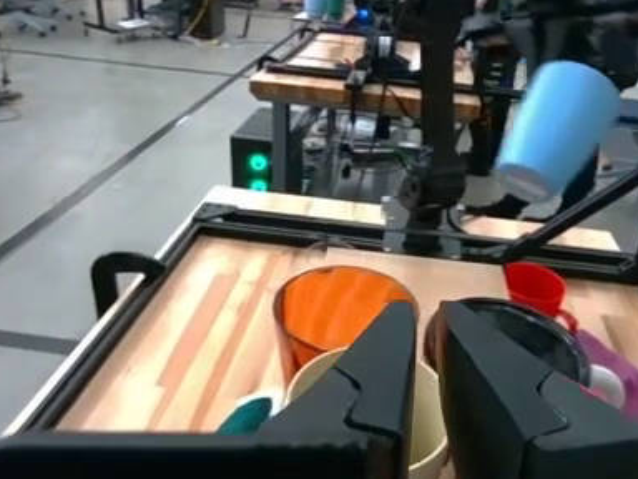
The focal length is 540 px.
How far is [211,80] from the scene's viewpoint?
15.731ft

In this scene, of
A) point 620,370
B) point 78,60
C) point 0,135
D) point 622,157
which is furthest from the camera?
point 78,60

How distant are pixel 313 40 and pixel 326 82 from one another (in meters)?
0.622

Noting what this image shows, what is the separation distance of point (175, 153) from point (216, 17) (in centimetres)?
324.2

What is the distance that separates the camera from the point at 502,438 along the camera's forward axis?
0.208 feet

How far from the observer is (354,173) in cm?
283.2

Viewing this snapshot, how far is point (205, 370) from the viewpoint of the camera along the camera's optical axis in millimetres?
641

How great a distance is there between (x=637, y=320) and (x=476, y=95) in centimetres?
119.7

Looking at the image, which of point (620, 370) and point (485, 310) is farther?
point (620, 370)

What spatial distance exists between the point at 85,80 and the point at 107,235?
2537mm

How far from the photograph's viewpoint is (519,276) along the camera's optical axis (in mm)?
624

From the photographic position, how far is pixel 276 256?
2.796 feet

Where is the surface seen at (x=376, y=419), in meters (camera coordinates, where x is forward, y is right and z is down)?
(0.061, 0.007, 0.020)

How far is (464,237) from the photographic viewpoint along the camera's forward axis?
86.1 centimetres

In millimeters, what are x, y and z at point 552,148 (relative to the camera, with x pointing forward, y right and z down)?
(449, 204, -79)

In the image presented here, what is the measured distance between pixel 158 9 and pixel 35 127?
298.6 centimetres

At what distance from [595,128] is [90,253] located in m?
2.332

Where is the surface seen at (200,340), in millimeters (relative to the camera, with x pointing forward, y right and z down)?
(686, -143, 124)

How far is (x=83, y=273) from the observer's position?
2.315m

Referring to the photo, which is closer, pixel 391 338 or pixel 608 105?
pixel 391 338

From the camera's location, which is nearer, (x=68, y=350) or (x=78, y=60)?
(x=68, y=350)

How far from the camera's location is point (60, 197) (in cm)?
288.1

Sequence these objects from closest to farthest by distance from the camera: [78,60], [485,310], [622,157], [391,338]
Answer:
[391,338], [485,310], [622,157], [78,60]
